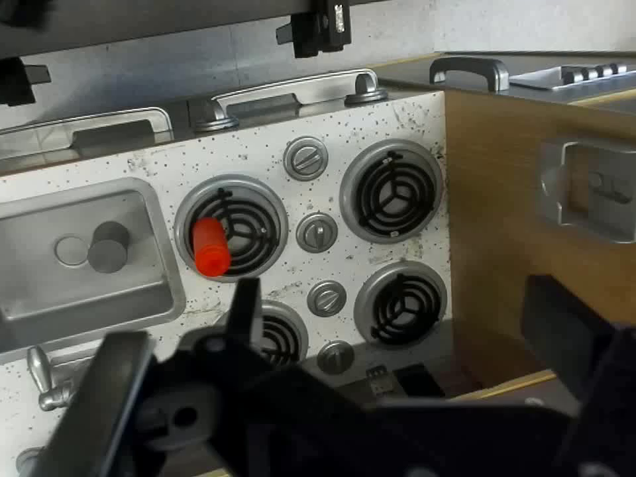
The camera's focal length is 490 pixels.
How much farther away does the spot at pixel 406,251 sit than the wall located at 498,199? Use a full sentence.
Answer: Along the optical axis, the spot at pixel 406,251 is offset behind the wall located at 498,199 by 120 millimetres.
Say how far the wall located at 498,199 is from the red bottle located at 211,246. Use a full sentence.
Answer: The actual distance between the wall located at 498,199 and the red bottle located at 211,246 is close to 303 millimetres.
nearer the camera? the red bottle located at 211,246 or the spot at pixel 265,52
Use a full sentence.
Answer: Between the red bottle located at 211,246 and the spot at pixel 265,52, the lens is nearest to the red bottle located at 211,246.
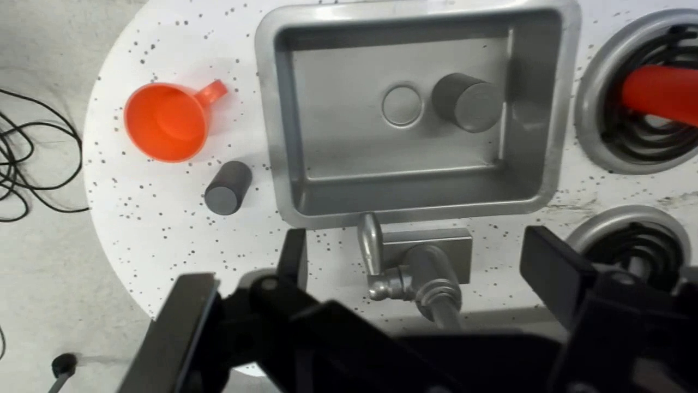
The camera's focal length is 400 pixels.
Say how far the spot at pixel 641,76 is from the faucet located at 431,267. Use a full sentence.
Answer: The actual distance between the spot at pixel 641,76 and the faucet located at 431,267 is close to 213 millimetres.
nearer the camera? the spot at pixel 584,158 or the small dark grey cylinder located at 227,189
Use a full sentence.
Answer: Between the spot at pixel 584,158 and the small dark grey cylinder located at 227,189, the lens is nearest to the small dark grey cylinder located at 227,189.
